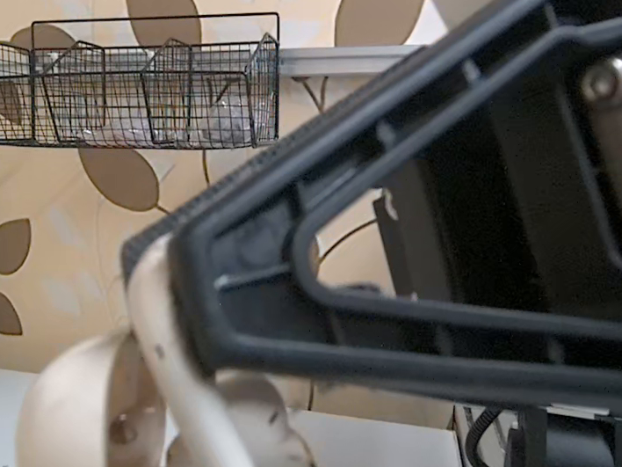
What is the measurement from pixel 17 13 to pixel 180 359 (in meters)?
0.895

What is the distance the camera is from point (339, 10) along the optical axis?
2.395 ft

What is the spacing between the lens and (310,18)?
0.736 m

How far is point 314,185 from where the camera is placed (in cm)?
7.3

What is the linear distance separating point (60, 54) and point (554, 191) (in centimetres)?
80.1

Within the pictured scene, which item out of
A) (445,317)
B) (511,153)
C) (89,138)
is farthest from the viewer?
(89,138)

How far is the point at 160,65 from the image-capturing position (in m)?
0.726

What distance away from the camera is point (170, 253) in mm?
65

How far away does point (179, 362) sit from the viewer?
0.067 meters

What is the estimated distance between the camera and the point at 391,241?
130 millimetres

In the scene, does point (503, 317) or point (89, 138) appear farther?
point (89, 138)

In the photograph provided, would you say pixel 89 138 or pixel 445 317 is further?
pixel 89 138

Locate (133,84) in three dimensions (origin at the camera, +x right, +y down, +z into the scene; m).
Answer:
(-0.233, -0.180, 0.733)

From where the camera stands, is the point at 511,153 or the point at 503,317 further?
the point at 511,153

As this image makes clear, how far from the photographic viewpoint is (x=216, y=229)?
0.212ft

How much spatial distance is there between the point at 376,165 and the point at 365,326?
0.061ft

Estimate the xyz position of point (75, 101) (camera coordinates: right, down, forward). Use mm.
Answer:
(-319, -166, 752)

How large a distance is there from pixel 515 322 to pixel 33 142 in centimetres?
79.4

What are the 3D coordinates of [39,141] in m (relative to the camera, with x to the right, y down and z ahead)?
(-0.370, -0.117, 0.753)

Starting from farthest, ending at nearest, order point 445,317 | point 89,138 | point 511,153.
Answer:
point 89,138
point 511,153
point 445,317

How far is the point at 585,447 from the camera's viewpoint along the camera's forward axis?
40.1 centimetres

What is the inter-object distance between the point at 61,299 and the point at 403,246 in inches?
32.98

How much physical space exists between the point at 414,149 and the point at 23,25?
882 millimetres
